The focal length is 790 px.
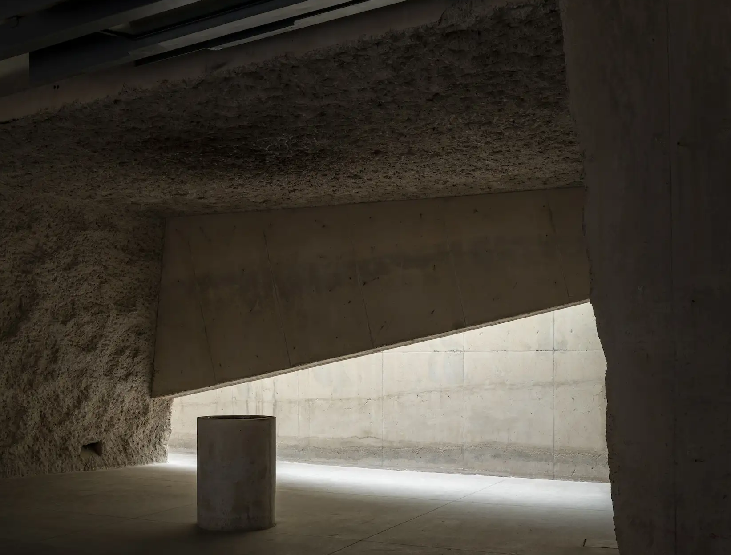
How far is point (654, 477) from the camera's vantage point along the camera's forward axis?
2.92 metres

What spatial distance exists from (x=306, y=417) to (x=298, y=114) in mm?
6648

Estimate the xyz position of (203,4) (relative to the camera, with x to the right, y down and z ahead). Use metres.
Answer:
(-0.76, -1.28, 3.71)

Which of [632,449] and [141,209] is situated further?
[141,209]

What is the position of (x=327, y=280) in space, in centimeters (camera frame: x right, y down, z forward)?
(-39, 3, 824)

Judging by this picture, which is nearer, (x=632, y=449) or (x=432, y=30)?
(x=632, y=449)

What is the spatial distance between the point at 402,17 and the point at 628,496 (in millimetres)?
2263

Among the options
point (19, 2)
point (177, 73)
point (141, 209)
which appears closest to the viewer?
point (19, 2)

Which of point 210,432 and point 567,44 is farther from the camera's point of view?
point 210,432

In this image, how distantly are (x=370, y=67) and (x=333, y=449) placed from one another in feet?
24.3

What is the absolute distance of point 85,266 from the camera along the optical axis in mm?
8449

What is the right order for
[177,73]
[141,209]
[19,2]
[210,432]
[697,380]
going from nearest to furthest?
[697,380]
[19,2]
[177,73]
[210,432]
[141,209]

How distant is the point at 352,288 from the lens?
26.6ft

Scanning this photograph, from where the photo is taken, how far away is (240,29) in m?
3.75

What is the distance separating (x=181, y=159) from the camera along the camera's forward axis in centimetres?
626

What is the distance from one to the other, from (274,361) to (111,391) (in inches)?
75.0

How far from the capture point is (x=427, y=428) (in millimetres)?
10092

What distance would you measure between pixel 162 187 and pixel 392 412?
178 inches

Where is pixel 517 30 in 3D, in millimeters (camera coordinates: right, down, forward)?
(690, -1125, 3620)

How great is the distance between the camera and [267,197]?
7.83m

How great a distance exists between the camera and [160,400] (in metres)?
9.38

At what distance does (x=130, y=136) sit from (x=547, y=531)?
412 cm

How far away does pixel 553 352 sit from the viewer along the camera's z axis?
947cm
